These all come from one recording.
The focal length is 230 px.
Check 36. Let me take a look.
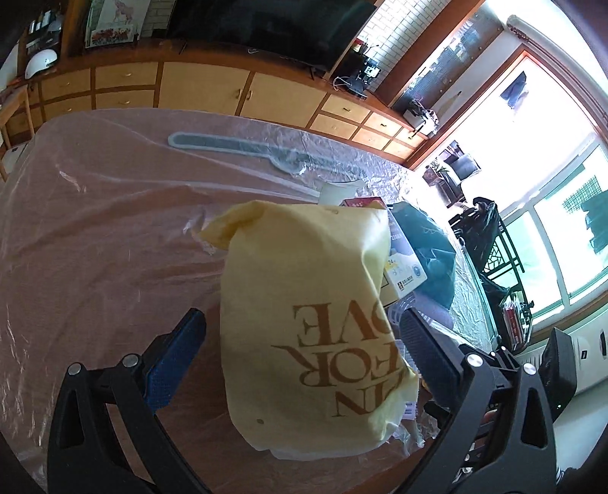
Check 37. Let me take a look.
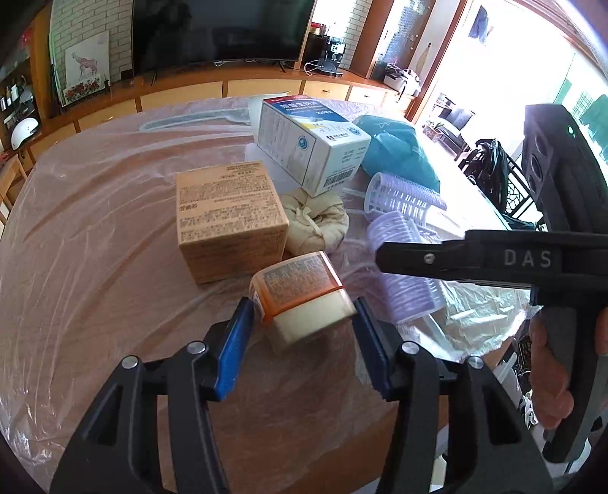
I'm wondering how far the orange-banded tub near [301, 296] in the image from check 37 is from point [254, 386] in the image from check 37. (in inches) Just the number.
2.5
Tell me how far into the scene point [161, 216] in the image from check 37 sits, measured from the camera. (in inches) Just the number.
6.0
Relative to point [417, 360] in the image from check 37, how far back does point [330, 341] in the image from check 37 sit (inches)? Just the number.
2.7
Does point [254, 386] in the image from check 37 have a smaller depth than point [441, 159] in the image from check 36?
Yes.
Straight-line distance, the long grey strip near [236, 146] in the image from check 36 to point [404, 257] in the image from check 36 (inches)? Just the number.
8.4
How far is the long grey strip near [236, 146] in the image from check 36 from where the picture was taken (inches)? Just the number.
9.7
